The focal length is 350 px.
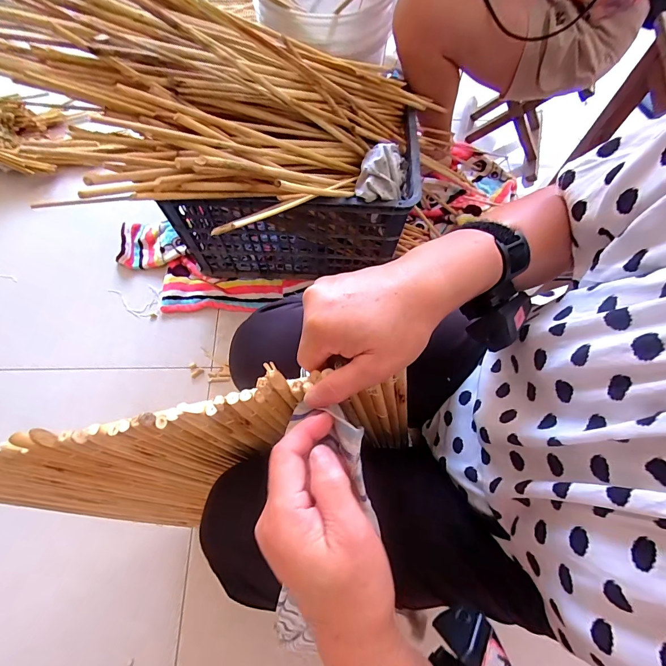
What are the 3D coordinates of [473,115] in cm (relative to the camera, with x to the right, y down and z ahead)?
(41.4, -64.1, 102.0)

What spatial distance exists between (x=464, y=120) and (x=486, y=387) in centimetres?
101.0

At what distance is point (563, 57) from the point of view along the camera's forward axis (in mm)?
661

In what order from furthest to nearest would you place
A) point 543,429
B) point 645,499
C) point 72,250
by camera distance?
point 72,250 > point 543,429 > point 645,499

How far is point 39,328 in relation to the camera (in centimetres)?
80.1

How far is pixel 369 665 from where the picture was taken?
0.562 feet

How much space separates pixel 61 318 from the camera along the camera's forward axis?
811 millimetres

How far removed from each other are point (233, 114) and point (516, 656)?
2.515ft

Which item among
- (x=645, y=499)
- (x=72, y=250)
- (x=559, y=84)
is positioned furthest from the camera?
(x=72, y=250)

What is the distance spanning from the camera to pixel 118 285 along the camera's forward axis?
841mm

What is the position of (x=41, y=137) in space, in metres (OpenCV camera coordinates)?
(-0.813, -0.544, 0.963)

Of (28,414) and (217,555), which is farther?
(28,414)

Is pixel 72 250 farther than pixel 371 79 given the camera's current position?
Yes

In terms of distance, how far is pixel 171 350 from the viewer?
0.790 metres

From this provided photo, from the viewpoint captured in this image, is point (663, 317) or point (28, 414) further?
point (28, 414)

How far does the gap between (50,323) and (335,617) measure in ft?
3.056

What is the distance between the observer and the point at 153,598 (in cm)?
61.6

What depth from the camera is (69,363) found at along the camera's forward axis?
77.1cm

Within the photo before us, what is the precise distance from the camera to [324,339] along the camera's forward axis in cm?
22.2

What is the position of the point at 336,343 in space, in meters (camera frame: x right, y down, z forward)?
(0.002, 0.007, 0.221)

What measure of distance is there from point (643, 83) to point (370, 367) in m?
0.839

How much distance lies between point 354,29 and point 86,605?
1.158 metres

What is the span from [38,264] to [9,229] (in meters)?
0.148
